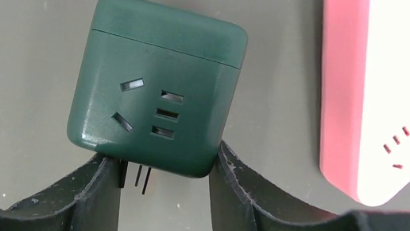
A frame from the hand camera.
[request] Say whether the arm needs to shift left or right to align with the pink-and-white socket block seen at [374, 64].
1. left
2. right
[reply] 2.
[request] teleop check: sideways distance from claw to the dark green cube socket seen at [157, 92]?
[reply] 0.1 inches to the left
